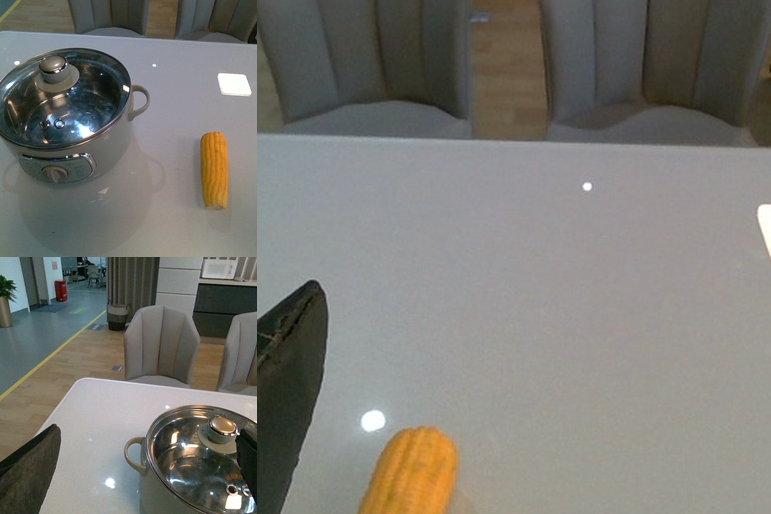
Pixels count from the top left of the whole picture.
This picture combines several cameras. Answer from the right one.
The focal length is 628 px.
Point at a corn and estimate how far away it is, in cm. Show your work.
Location: (408, 489)
Edge pixels: (372, 475), (449, 501)
Size in the image = √((449 - 372)² + (501 - 475)²) = 81 px
True size ≈ 4.9 cm
Distance from the camera = focal length · true size / size in the image = 628 · 4.9 / 81 = 38.0 cm
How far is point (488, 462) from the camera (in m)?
0.435
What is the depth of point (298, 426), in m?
0.089
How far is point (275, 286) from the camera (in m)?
0.600
